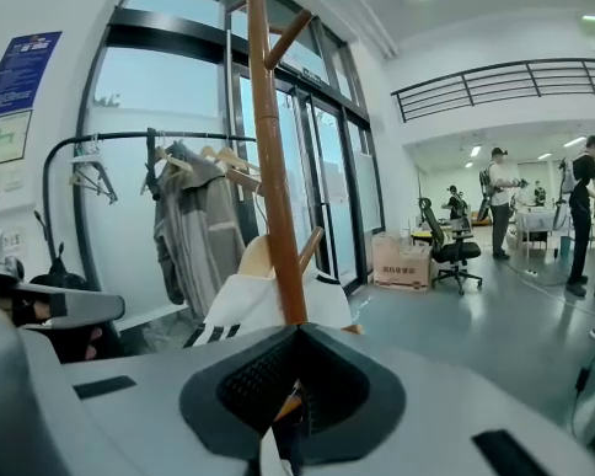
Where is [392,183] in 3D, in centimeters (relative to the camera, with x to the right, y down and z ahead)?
(158.9, -89.5, 281.5)

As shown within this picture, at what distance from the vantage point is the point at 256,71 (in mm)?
185

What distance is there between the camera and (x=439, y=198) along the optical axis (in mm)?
4119

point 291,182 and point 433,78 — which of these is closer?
point 291,182

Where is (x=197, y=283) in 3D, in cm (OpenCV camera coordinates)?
(-40.4, 18.6, 69.3)

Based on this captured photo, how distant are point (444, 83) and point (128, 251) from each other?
17.618 feet

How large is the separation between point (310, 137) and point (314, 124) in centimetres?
17.0

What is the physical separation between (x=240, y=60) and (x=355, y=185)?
1858mm

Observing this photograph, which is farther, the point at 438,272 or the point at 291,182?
the point at 438,272

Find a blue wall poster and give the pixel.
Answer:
(12, 73)

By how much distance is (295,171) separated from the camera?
5.289 ft

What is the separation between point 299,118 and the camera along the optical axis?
1588 millimetres

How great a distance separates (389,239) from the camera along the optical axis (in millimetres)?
2199

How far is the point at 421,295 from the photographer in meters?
1.903

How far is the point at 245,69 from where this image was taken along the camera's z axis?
3.840 feet

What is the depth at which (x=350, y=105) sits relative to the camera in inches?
89.79

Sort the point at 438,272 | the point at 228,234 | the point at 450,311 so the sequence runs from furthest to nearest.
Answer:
the point at 438,272
the point at 450,311
the point at 228,234

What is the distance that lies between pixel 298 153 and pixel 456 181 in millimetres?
4640
